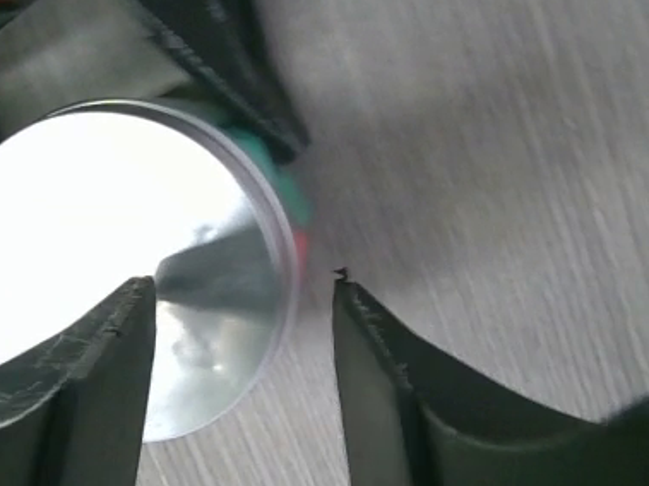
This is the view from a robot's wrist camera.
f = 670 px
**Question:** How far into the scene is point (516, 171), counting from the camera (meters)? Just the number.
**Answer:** 0.206

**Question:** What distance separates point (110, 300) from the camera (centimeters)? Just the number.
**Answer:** 12.4

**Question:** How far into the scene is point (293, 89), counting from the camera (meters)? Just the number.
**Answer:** 0.204

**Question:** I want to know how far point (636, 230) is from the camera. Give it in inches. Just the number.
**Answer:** 8.2

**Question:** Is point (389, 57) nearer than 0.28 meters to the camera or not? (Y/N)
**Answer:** Y

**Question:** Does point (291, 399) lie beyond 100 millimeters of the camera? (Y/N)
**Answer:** Y

